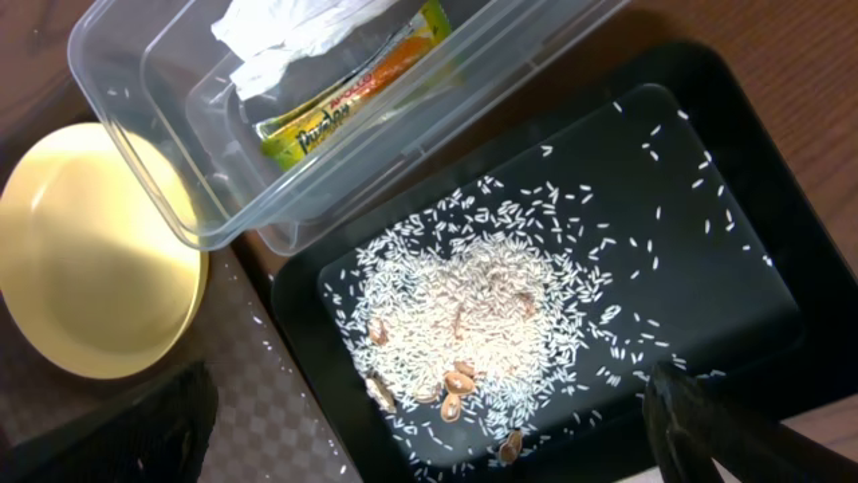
Operator: what sideways move puts the gripper in line with the black tray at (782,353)? A rough figure will do.
Robot: Probably 192 millimetres to the right.
Operator: Along the approach direction, how far must the gripper still advance to reach the black tray? A rough figure will do.
Robot: About 116 millimetres along the axis.
